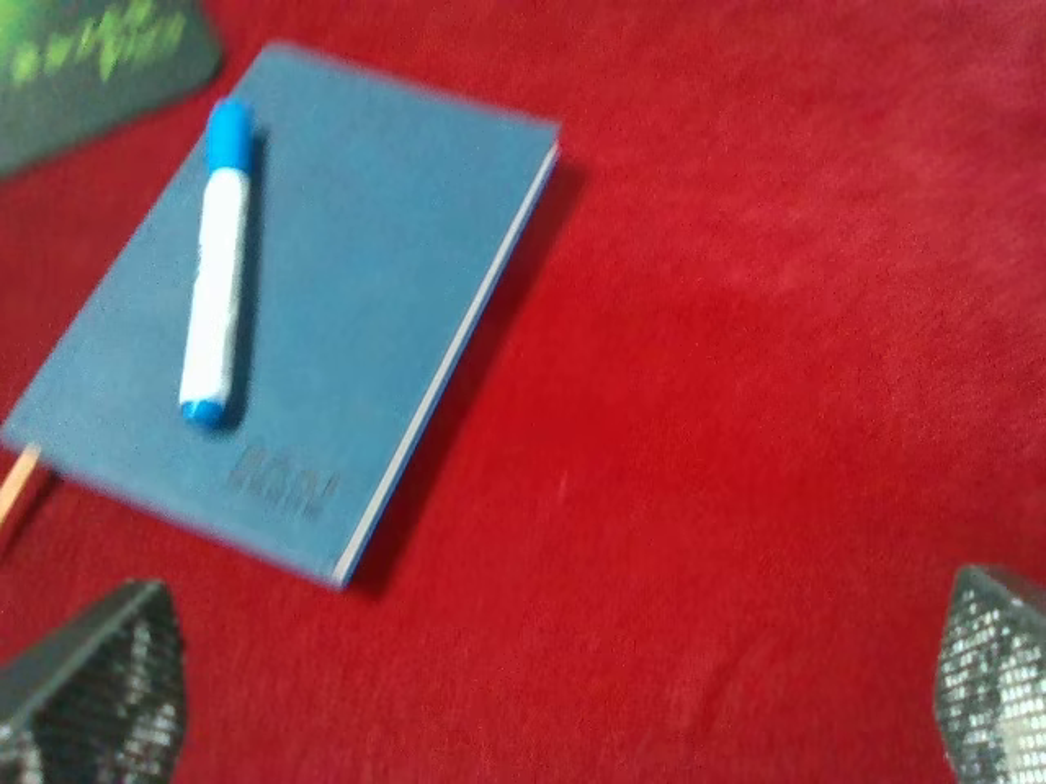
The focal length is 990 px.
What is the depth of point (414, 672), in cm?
36.3
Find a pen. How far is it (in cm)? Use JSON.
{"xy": [223, 216], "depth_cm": 41.9}
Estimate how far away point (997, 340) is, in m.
0.403
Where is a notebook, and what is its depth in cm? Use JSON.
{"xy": [397, 188], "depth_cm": 43.5}
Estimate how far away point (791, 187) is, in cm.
44.3
